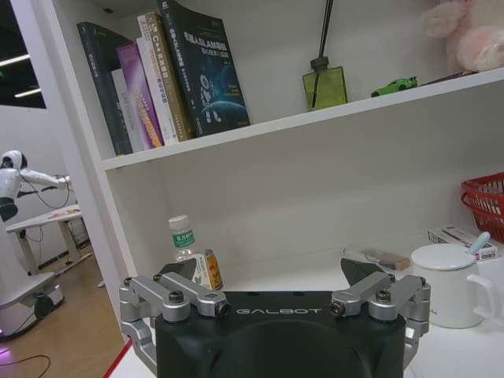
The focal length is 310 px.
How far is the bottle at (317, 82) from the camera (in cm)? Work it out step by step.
True span ≈ 8.6 cm
Endpoints: (304, 85), (343, 79)
Span in pixels = √((343 − 304)² + (85 − 79)²) = 39 px
Distance from the camera = focal length × true span / span in pixels = 310 × 8.6 / 39 = 68.4 cm
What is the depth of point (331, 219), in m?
0.774
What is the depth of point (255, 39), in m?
0.704
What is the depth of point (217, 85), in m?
0.638
